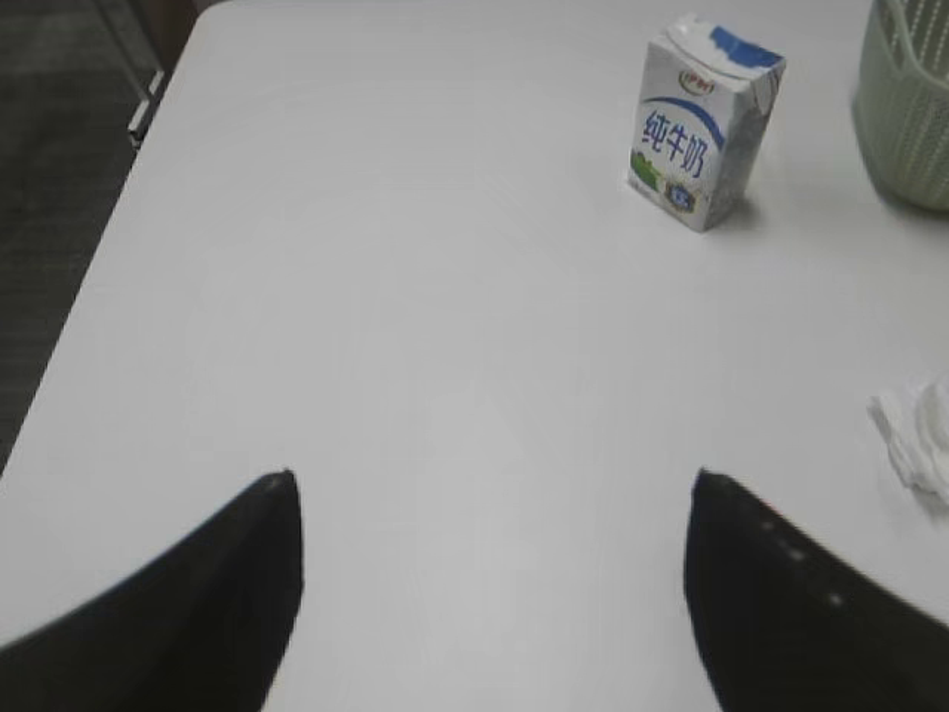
Measured along the approach axis, the fingertips are short of the basket at pixel x=908, y=104 by 326 mm.
In the eye-in-hand camera, the up/down gap between the gripper's aim and the basket at pixel x=908, y=104 is 50 mm up.
Relative to my fingers, the paper wad at pixel x=920, y=430 is on my right.
From where the picture was taken, the paper wad at pixel x=920, y=430 is about 369 mm away.
The TCP must translate sideways to align with the basket at pixel x=908, y=104, by 233 mm to the right.
